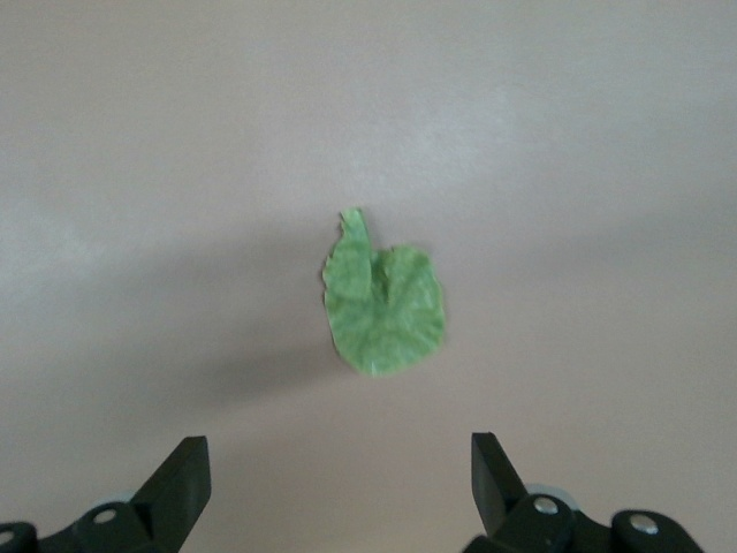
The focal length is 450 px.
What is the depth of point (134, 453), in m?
0.422
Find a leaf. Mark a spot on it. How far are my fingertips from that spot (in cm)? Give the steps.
Where the fingertips would meet: at (341, 440), depth ≈ 16.4 cm
Leaf: at (382, 293), depth ≈ 40.3 cm
Ahead = object depth − fingertip depth = 40.3 − 16.4 = 23.9 cm
Right of the fingertips ≈ 2.1 cm
Down from the fingertips ≈ -4.6 cm
Total distance = √(ahead² + right² + down²) = √(23.9² + 2.1² + (-4.6)²) = 24.4 cm
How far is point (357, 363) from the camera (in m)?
0.413
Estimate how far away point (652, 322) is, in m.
0.421
